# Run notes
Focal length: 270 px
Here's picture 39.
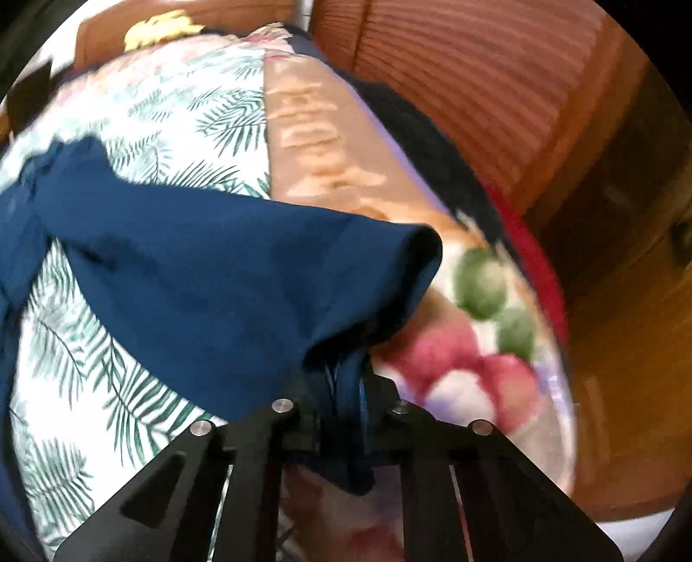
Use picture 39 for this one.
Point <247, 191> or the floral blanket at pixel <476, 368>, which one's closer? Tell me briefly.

The floral blanket at pixel <476, 368> is nearer the lens.

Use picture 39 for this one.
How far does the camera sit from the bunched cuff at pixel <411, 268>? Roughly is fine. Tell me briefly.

12cm.

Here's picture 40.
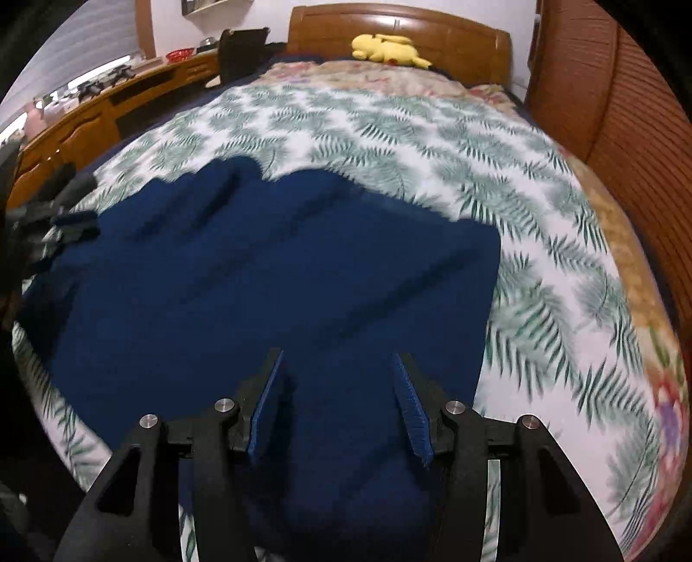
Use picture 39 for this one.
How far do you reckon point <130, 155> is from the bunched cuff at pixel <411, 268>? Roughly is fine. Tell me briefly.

The distance is about 40cm.

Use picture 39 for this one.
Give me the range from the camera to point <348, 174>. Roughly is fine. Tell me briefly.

Depth: 22cm.

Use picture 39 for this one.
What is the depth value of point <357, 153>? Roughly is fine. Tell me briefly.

Somewhere near 24cm.

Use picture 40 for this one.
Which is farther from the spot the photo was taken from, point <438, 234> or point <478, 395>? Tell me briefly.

Point <438, 234> is further.

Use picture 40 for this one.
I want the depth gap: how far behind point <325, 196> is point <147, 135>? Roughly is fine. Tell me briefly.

by 29cm

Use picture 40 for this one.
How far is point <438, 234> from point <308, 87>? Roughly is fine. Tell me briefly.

It comes to 93cm.

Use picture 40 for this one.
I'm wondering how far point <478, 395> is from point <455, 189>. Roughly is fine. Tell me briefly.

~29cm

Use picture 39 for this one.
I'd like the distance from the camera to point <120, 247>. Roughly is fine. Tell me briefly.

Approximately 15cm.

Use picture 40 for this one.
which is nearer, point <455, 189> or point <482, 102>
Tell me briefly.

The nearer one is point <455, 189>.

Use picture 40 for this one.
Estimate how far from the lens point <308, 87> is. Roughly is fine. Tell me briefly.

Somewhere near 80cm.

